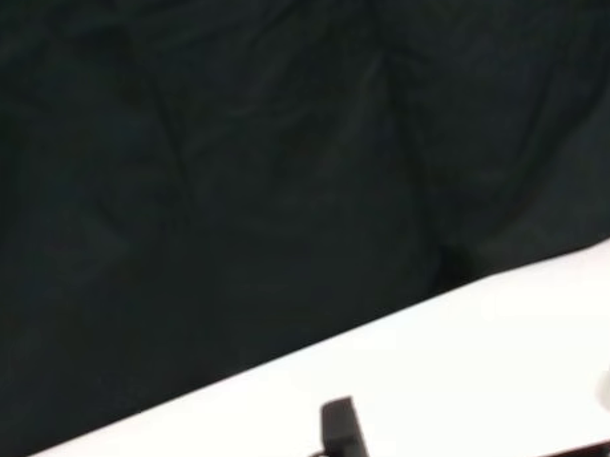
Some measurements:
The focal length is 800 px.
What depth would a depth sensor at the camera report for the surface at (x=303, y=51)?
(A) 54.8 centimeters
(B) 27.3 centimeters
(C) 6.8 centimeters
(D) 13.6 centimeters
(A)
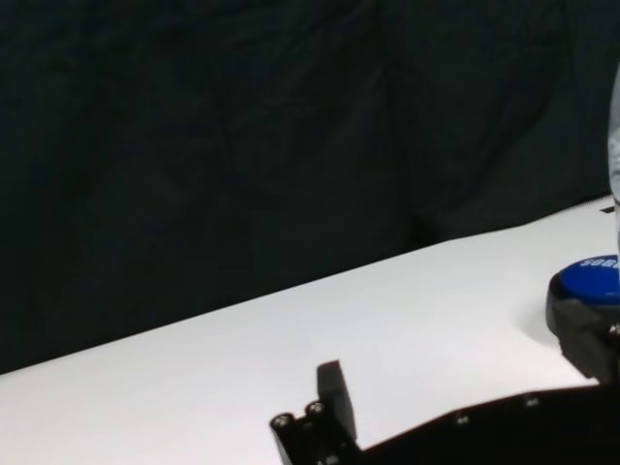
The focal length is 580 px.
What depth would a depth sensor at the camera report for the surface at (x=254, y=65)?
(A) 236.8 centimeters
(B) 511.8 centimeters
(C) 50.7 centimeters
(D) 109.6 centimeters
(C)
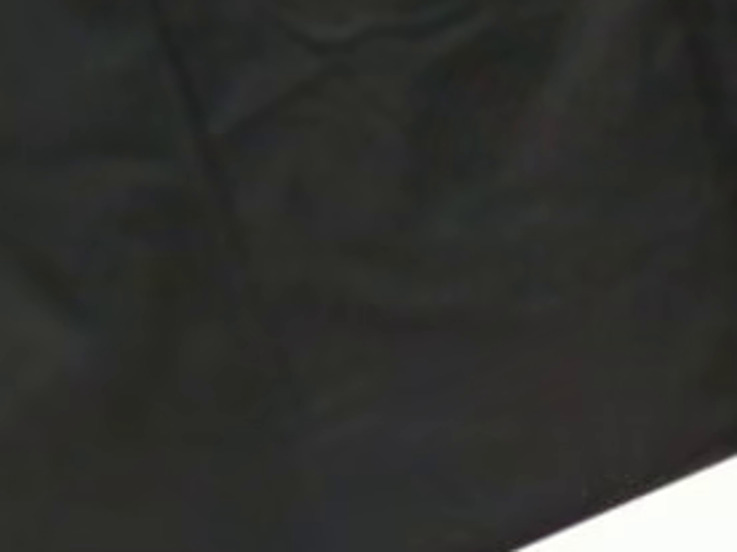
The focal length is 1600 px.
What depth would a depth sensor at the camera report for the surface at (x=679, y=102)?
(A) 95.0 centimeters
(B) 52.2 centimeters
(B)
